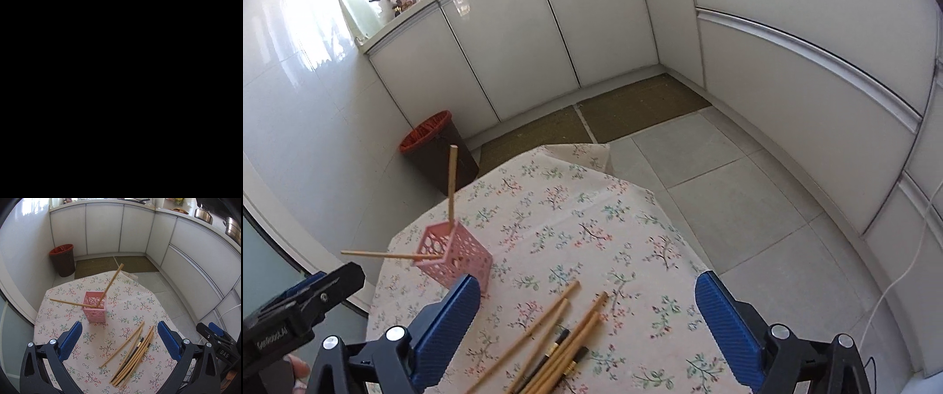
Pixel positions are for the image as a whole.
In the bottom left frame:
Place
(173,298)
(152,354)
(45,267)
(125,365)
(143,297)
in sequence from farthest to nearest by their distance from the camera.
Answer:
(173,298) > (45,267) > (143,297) > (152,354) > (125,365)

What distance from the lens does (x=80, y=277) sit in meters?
0.874

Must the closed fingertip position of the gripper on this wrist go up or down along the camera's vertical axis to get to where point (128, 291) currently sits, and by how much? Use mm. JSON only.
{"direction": "up", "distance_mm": 60}

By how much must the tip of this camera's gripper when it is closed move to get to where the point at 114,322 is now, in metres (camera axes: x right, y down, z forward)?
(-0.022, 0.065, 0.216)

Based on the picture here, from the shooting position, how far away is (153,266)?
1.140 meters

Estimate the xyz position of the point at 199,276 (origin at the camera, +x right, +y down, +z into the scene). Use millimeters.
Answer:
(620, -157, 523)

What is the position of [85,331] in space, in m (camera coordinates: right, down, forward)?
(-0.130, 0.130, 0.309)

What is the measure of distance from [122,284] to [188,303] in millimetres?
651

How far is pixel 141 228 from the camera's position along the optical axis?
2.983 feet

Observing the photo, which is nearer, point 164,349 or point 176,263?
point 164,349

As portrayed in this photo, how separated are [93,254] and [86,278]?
76.3 cm

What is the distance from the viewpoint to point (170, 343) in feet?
0.240

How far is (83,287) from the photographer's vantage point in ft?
1.423

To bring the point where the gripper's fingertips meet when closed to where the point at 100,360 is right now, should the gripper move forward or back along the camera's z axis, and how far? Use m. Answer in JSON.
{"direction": "forward", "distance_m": 0.119}

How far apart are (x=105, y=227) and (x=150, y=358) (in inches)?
45.41

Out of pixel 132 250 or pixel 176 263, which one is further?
pixel 132 250

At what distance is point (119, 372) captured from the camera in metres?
0.228

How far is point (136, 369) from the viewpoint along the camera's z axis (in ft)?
0.778

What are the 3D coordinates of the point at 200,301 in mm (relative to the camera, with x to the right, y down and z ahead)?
(646, 38, 545)

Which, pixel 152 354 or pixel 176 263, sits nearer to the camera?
pixel 152 354

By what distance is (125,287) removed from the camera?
469 mm

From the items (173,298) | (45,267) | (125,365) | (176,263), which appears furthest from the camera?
(173,298)

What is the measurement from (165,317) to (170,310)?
0.419 m

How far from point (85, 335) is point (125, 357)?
6.39 inches

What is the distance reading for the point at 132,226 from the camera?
0.866 metres

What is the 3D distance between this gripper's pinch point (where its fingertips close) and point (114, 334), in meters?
0.213

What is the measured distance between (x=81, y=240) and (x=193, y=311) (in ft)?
4.432
